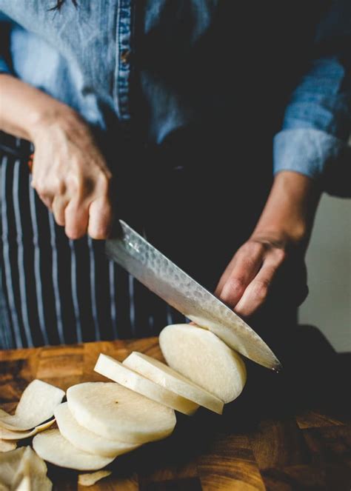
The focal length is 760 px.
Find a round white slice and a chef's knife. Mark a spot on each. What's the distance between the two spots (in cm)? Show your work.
Round white slice: at (118, 413), depth ≈ 67.5 cm
Chef's knife: at (187, 295), depth ≈ 72.7 cm
Difference across the image ≈ 11.8 cm
Depth difference = 72.7 − 67.5 = 5.2 cm
Total distance = √(difference across the image² + depth difference²) = √(11.8² + 5.2²) = 12.9 cm
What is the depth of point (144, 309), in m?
0.939
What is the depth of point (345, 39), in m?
0.892
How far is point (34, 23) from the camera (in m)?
0.779
